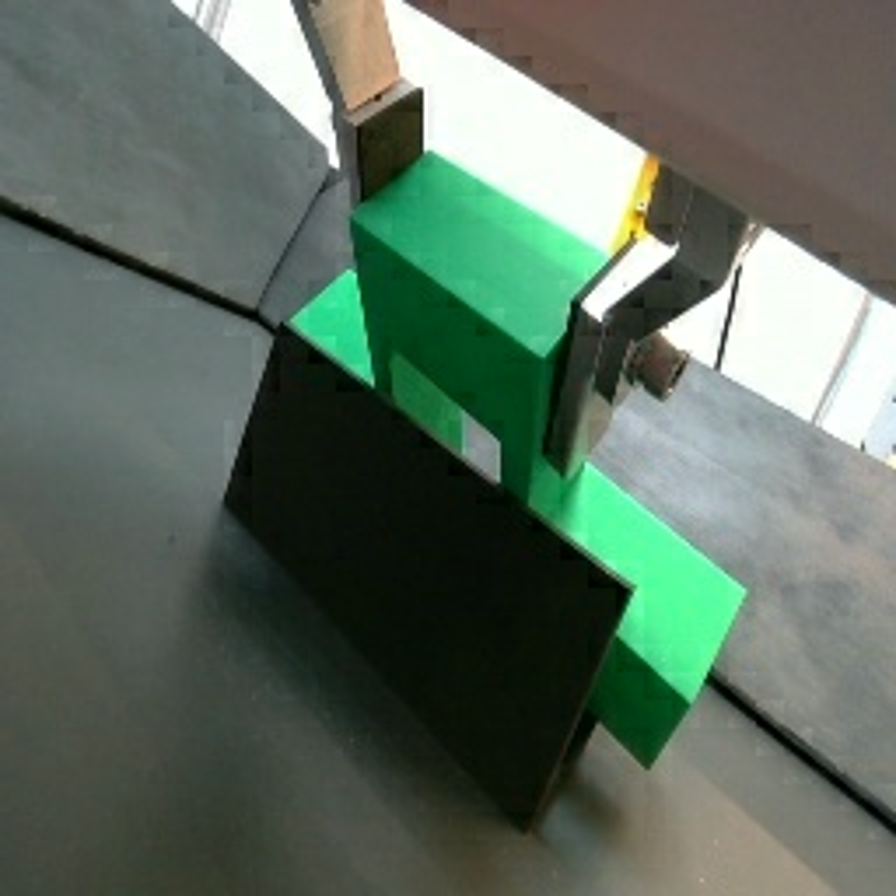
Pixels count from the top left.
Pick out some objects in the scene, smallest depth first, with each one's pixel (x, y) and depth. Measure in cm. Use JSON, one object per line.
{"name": "black rectangular panel", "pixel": [491, 628], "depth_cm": 13.2}
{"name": "black rectangular panel", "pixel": [792, 512], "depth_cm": 36.5}

